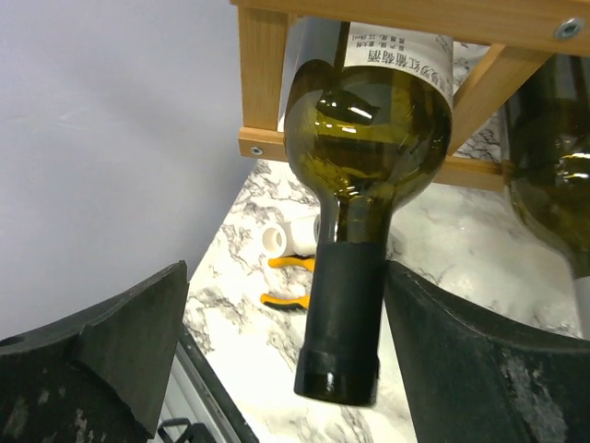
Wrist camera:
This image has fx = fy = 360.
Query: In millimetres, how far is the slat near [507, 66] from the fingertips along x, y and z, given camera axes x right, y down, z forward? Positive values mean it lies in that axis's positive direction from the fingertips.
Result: (90, -83, -5)
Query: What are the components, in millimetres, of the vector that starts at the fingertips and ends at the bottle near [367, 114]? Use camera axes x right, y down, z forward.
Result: (32, -60, -15)
